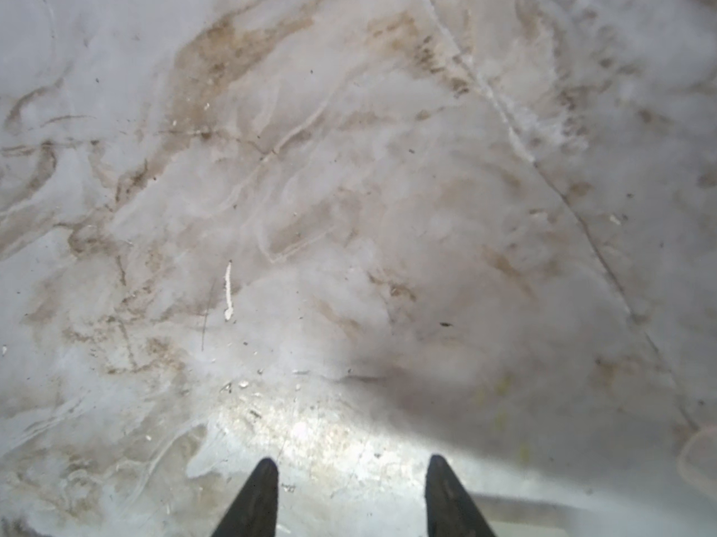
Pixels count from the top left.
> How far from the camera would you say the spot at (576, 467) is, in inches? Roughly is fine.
around 4 in
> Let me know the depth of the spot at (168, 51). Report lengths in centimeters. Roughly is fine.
around 13 cm
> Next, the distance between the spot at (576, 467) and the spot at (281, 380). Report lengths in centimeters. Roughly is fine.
around 9 cm
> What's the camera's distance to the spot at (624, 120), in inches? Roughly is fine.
around 4 in
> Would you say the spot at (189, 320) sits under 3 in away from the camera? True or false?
false
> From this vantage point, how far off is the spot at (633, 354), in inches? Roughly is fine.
around 4 in
